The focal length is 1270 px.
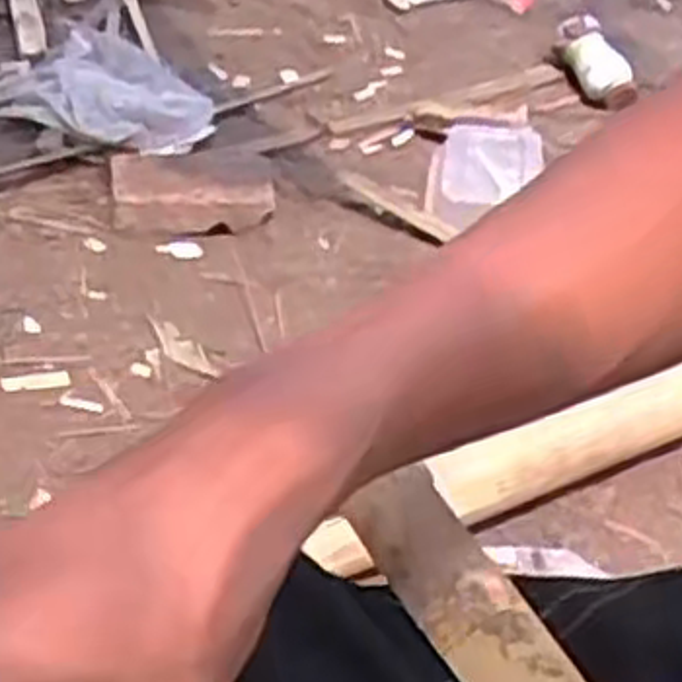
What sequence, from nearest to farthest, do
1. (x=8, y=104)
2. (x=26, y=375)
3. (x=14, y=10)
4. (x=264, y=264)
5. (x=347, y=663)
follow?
(x=347, y=663)
(x=26, y=375)
(x=264, y=264)
(x=8, y=104)
(x=14, y=10)

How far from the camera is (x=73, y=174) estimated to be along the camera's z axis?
1273 mm

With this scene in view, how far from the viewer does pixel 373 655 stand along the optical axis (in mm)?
435

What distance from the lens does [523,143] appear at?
1358mm

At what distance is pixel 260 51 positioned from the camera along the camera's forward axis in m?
1.54

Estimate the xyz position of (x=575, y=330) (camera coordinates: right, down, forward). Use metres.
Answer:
(0.066, -0.002, 0.370)

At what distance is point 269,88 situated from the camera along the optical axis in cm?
147.2

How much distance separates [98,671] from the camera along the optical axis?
287 mm

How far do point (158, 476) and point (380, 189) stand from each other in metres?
1.05

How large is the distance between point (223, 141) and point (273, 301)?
0.26 m

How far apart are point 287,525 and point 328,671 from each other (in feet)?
0.50

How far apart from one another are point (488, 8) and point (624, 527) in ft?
2.85

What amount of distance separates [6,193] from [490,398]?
3.165ft

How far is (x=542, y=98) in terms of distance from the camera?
150.3cm

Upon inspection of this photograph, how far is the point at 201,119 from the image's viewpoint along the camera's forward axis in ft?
4.45

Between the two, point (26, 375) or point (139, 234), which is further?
point (139, 234)

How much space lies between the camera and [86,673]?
0.941 ft

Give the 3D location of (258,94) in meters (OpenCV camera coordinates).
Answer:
(-0.096, -0.275, 1.454)

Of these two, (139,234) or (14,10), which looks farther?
(14,10)

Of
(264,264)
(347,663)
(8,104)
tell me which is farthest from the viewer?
(8,104)

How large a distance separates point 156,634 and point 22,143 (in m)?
1.06

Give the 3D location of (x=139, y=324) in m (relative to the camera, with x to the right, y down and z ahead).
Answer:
(-0.179, -0.014, 1.111)
